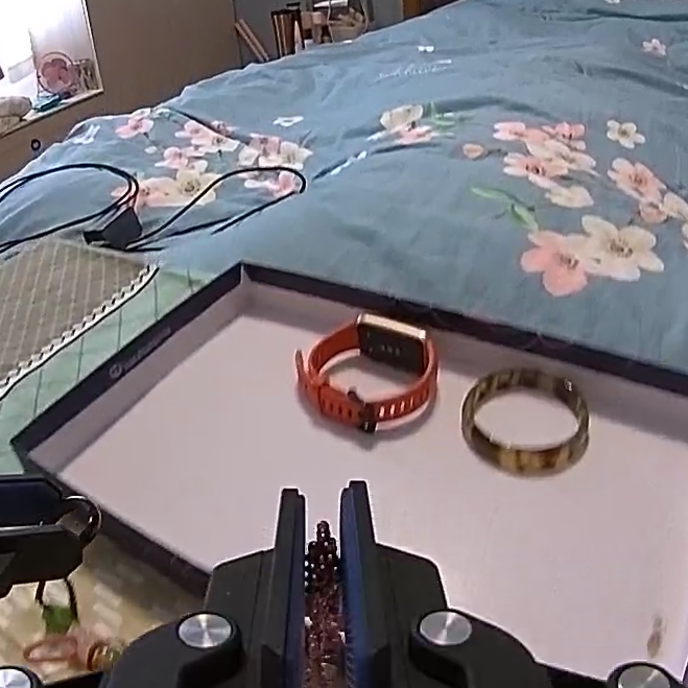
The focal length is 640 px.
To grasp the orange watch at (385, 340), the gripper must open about 7 centimetres.
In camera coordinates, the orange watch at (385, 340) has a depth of 34 centimetres.
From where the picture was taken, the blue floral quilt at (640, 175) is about 71 centimetres away.
